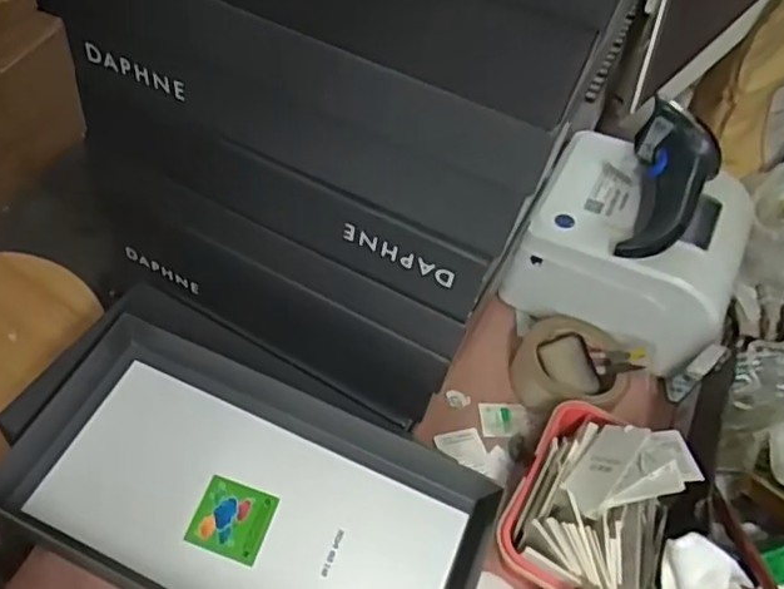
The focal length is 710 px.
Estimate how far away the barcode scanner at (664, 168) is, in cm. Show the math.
Edges: (670, 100), (642, 258)
True size: about 14.6 cm
Size in the image = sqrt((670 - 642)^2 + (258 - 100)^2) = 160 px
Distance = focal length * true size / size in the image = 710 * 14.6 / 160 = 64.8 cm
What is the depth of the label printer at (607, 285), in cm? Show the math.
Edges: (536, 203), (732, 294)
True size: about 21.2 cm
Size in the image = sqrt((732 - 536)^2 + (294 - 203)^2) = 216 px
Distance = focal length * true size / size in the image = 710 * 21.2 / 216 = 69.7 cm
